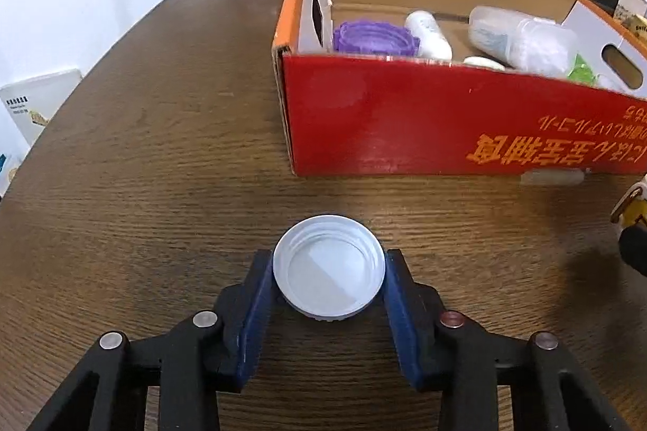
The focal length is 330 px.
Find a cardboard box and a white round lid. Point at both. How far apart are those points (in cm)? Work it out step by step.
Cardboard box: at (354, 113), depth ≈ 12.8 cm
White round lid: at (328, 261), depth ≈ 11.3 cm
Gap in the image plane ≈ 5.6 cm
Depth gap = 12.8 − 11.3 = 1.5 cm
Distance = √(gap in the image plane² + depth gap²) = √(5.6² + 1.5²) = 5.8 cm
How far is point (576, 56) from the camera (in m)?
0.21
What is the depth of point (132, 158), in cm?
17.2
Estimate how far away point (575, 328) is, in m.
0.10
